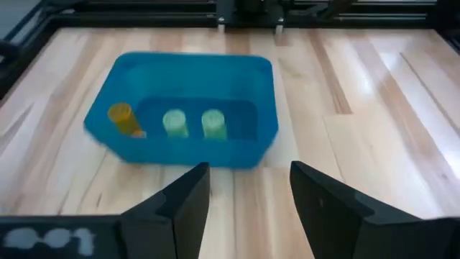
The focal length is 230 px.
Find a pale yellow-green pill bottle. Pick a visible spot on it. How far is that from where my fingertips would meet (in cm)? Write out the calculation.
Where the fingertips would meet: at (253, 172), depth ≈ 11.0 cm
Pale yellow-green pill bottle: at (213, 119), depth ≈ 22.9 cm
Ahead = object depth - fingertip depth = 22.9 - 11.0 = 11.9 cm
Right of the fingertips ≈ -2.8 cm
Down from the fingertips ≈ -3.1 cm
Straight-line distance = √(ahead² + right² + down²) = √(11.9² + (-2.8)² + (-3.1)²) = 12.6 cm
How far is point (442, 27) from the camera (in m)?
0.438
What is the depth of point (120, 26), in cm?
43.2
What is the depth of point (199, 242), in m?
0.085
